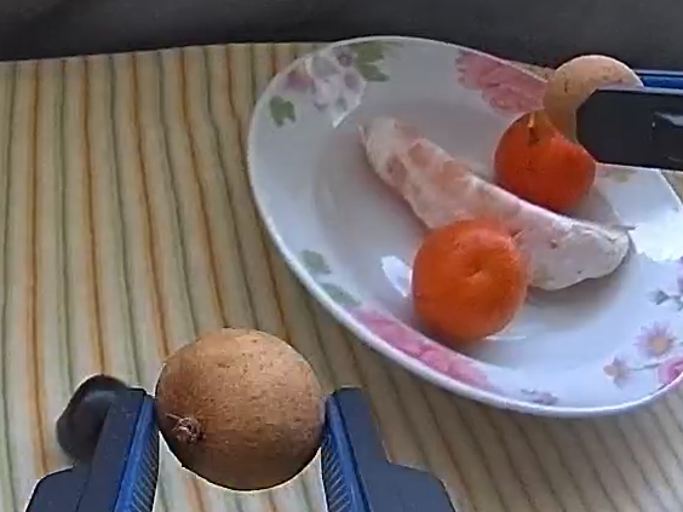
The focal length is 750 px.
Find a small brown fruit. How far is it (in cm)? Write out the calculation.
Location: (241, 408)
Opposite edges: (155, 405), (322, 415)
Size in pixels = sqrt((322 - 155)**2 + (415 - 405)**2) = 167 px
Physical size ~ 2.3 cm
Distance from the camera = focal length * physical size / size in pixels = 750 * 2.3 / 167 = 10.3 cm
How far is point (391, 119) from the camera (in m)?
0.263
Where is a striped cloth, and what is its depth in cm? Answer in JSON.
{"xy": [11, 189], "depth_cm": 22.9}
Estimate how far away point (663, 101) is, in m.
0.137
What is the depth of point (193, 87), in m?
0.275
